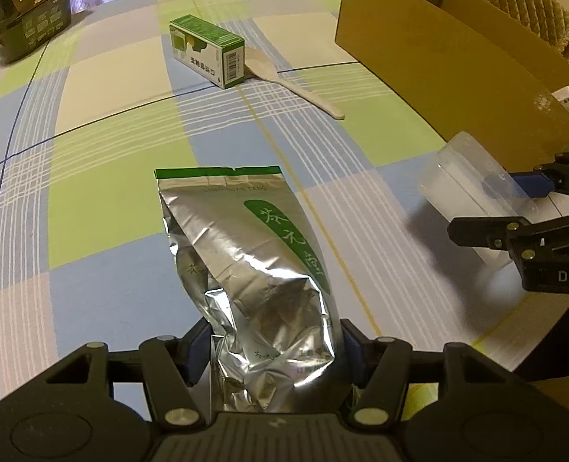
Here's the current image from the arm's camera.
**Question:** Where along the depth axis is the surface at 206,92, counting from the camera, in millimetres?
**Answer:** Estimated at 322 millimetres.

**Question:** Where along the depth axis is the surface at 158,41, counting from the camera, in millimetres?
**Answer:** Estimated at 381 millimetres.

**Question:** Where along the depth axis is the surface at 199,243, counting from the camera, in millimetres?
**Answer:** Estimated at 129 millimetres.

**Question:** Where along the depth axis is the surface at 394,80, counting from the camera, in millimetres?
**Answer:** Estimated at 343 millimetres.

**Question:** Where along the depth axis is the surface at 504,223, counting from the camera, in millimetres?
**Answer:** Estimated at 144 millimetres.

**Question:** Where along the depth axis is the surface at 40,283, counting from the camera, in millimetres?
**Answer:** Estimated at 199 millimetres.

